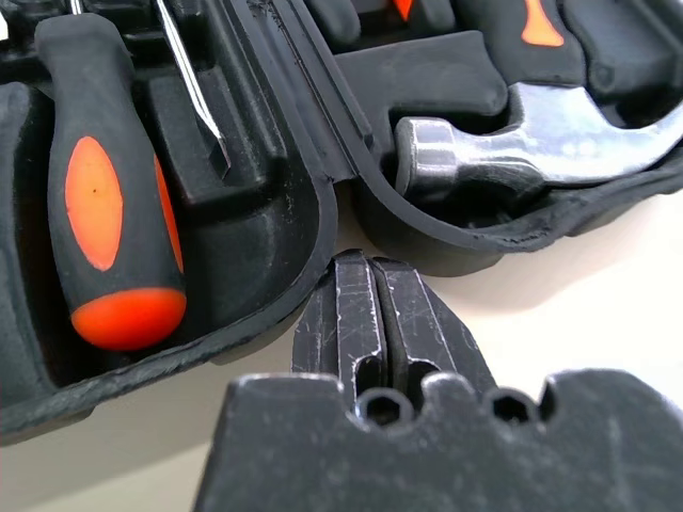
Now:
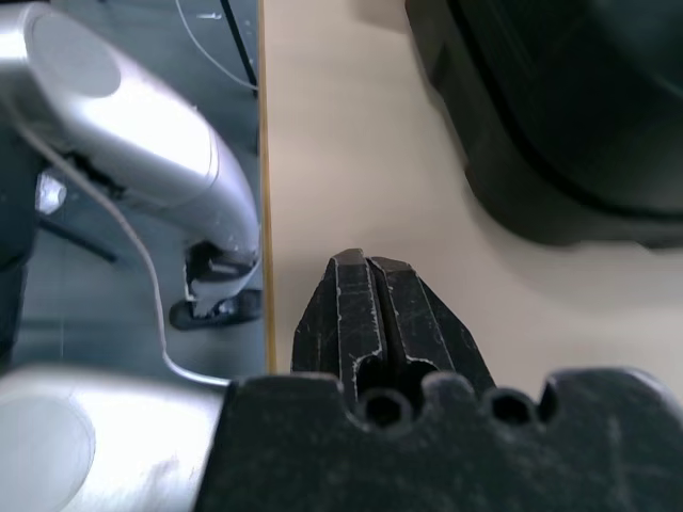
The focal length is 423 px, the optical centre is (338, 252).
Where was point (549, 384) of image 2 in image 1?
on the gripper
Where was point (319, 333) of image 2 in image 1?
on the gripper
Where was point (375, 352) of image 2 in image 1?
on the gripper
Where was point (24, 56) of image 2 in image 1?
out of view
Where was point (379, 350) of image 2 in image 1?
on the gripper
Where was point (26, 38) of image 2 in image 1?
out of view
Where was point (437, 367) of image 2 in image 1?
on the gripper
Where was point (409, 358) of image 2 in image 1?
on the gripper
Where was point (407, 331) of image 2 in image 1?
on the gripper
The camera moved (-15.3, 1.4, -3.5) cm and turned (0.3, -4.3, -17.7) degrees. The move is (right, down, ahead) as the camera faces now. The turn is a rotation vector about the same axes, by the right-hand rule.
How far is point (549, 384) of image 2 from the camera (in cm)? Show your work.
Match in image 1: it moves with the camera, so can't triangulate
Depth by eye ≈ 5.9 cm
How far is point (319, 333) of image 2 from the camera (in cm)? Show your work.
Match in image 1: it moves with the camera, so can't triangulate
Depth by eye ≈ 7.0 cm
